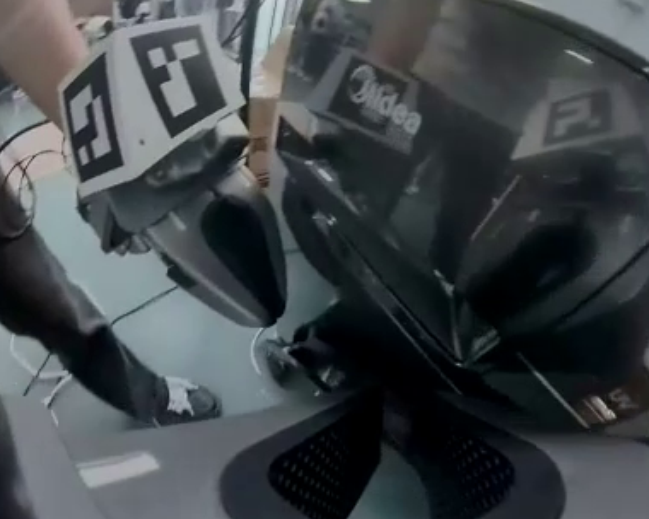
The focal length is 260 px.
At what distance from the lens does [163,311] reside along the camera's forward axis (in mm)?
517

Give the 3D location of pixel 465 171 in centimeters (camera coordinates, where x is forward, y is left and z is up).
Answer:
(6.7, -4.1, 2.7)

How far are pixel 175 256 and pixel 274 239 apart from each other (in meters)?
0.08

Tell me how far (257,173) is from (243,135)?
39.76 inches

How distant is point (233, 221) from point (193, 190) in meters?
0.05

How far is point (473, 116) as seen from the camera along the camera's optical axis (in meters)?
0.06

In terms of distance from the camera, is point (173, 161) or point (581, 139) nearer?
point (581, 139)

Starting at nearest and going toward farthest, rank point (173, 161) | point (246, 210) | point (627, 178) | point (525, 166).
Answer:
point (627, 178) → point (525, 166) → point (173, 161) → point (246, 210)

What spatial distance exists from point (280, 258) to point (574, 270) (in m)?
0.20

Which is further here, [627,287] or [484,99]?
[484,99]

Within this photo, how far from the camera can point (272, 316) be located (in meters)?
0.19

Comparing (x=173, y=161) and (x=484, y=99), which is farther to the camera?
(x=173, y=161)

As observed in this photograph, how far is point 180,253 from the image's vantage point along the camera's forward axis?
147mm

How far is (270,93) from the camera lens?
0.91 m

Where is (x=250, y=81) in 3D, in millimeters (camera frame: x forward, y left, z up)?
(677, 236, 501)

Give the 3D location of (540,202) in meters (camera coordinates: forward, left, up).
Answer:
(0.049, -0.053, 0.015)

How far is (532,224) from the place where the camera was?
0.05 m

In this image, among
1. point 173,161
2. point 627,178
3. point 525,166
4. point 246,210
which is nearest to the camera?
point 627,178

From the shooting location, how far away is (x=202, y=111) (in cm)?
13.1

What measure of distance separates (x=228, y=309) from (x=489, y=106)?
17.2cm

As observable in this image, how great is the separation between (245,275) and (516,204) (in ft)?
0.57

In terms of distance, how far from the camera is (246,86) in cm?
68.3

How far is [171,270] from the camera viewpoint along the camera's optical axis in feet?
0.51
